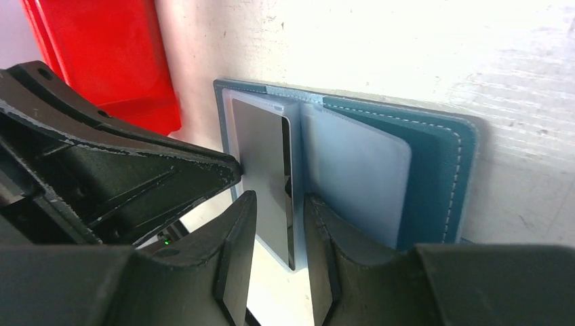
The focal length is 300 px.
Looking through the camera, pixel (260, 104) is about 14.5 cm away.
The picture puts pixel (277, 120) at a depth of 13.6 cm.
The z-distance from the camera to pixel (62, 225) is 13.8 cm.
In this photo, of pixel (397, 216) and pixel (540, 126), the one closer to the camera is pixel (540, 126).
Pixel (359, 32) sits 10.3 cm from the camera.
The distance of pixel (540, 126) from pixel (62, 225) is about 18.5 cm.
